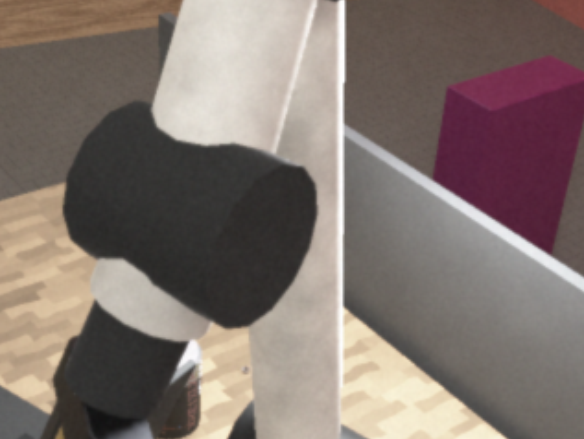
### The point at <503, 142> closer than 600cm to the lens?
yes

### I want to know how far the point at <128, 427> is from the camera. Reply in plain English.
The point at <128, 427> appears at a camera distance of 71cm.

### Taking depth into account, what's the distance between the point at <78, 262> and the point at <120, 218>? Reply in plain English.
Taking depth into account, the point at <78, 262> and the point at <120, 218> are 95cm apart.

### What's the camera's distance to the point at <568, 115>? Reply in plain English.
The distance between the lens and the point at <568, 115> is 284cm.

